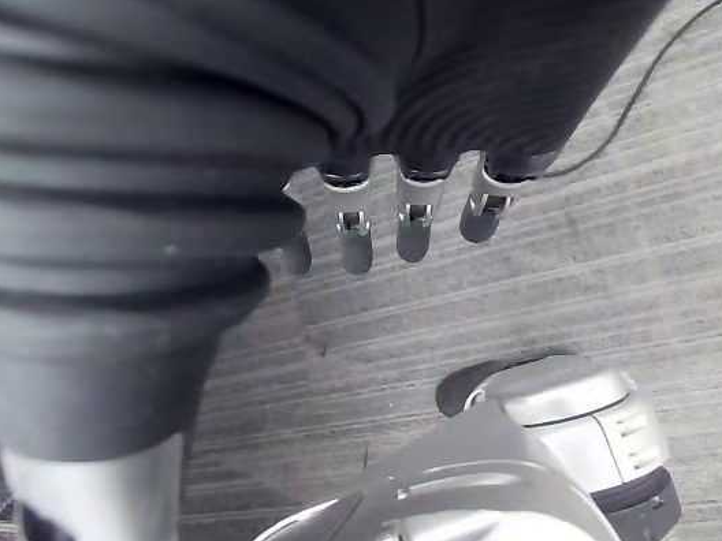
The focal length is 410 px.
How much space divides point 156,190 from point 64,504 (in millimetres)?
66

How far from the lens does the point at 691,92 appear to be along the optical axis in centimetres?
55.8

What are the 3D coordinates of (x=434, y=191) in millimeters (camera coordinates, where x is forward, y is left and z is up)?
(182, -31, 33)

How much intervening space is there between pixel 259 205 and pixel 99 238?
2.4cm

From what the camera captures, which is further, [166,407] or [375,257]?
[375,257]

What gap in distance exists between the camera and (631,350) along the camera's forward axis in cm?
54.0

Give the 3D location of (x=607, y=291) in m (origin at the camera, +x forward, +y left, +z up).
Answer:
(0.555, -0.319, -0.029)

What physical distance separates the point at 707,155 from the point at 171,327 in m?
0.681

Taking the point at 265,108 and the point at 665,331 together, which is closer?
the point at 265,108

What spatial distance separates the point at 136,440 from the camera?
2.42 inches

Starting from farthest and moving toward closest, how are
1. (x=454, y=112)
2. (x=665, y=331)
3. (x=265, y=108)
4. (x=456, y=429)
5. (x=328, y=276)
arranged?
(x=328, y=276), (x=665, y=331), (x=456, y=429), (x=454, y=112), (x=265, y=108)

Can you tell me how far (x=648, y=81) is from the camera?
0.573m

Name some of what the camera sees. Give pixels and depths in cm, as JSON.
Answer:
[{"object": "grey ribbed floor", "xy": [674, 213], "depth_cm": 54.5}]

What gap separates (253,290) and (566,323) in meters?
0.573

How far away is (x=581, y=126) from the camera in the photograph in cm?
59.0

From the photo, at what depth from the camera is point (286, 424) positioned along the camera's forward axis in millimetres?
671

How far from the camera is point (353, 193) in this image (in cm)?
17.6

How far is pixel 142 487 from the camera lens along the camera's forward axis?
0.070 metres
